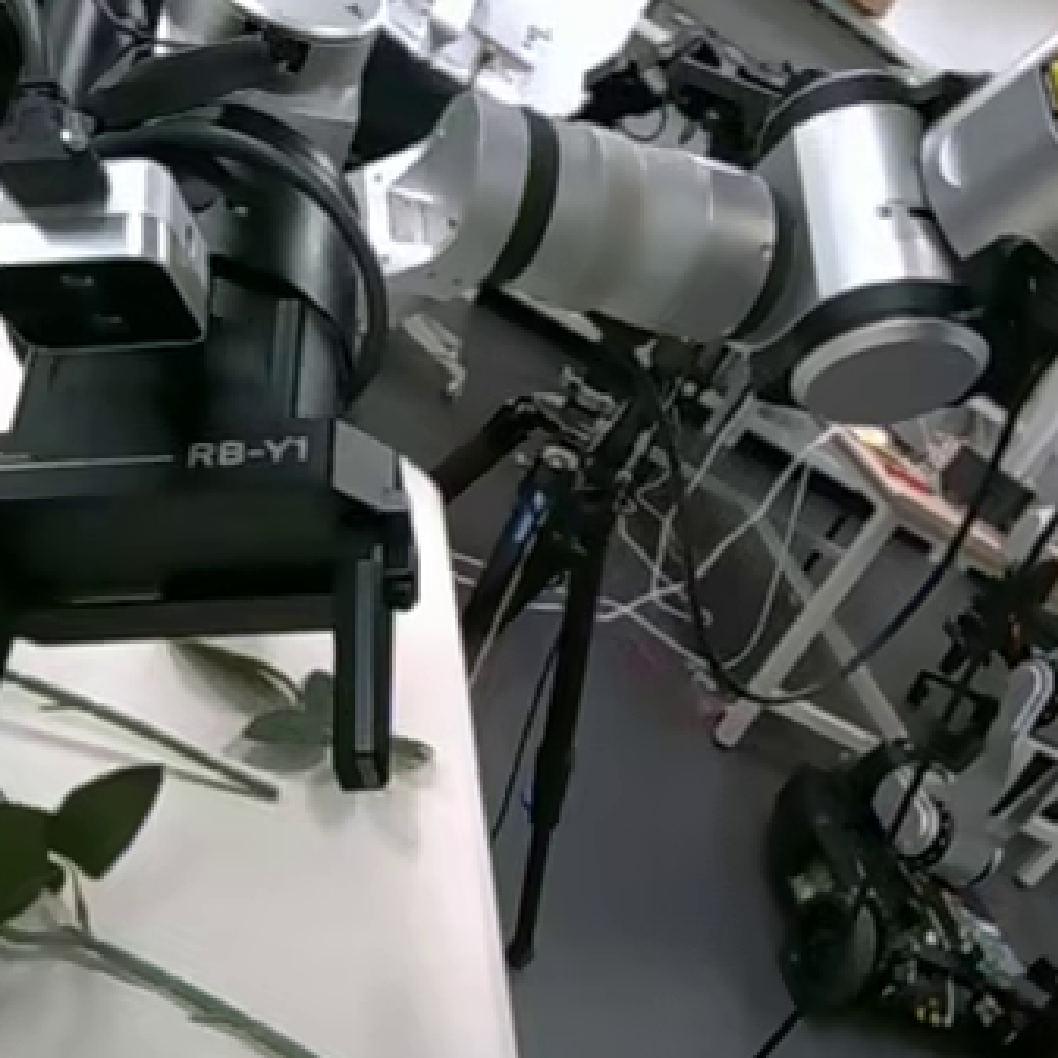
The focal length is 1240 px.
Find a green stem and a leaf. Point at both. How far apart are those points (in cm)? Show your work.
Green stem: at (73, 943), depth ≈ 44.5 cm
Leaf: at (95, 827), depth ≈ 43.4 cm
Gap in the image plane ≈ 4.6 cm
Depth gap = 44.5 - 43.4 = 1.1 cm
Straight-line distance = sqrt(gap in the image plane^2 + depth gap^2) = sqrt(4.6^2 + 1.1^2) = 4.7 cm
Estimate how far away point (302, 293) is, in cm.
32.7
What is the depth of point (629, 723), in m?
2.774
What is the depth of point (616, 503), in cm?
130.0
